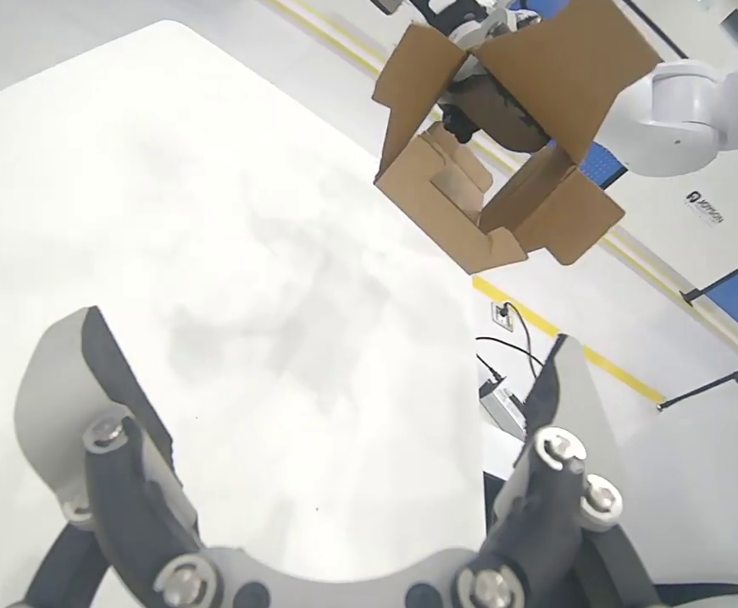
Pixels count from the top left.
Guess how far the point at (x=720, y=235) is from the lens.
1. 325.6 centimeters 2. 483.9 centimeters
1.
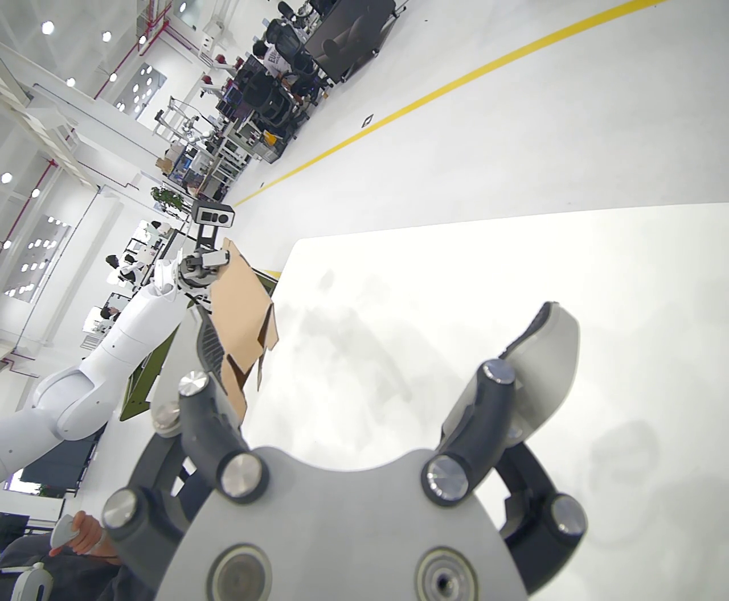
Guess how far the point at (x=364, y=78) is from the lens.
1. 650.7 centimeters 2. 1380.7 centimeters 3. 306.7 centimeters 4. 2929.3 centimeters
3.
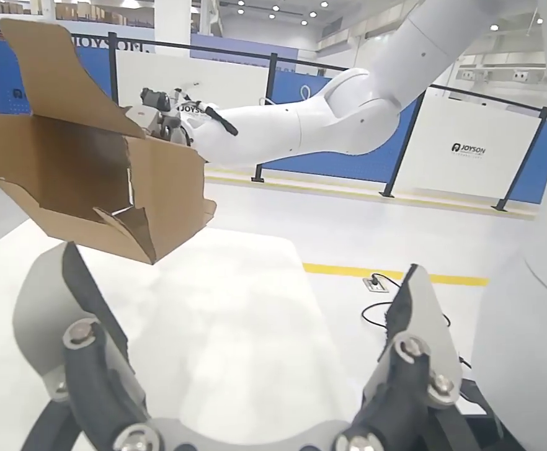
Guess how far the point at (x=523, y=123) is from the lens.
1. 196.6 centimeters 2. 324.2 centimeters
2.
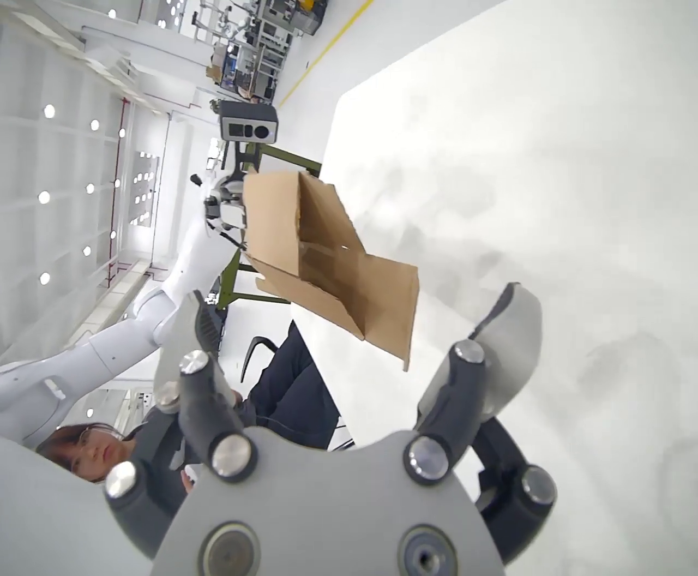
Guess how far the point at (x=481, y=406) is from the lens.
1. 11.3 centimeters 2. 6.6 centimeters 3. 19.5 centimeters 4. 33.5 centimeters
2.
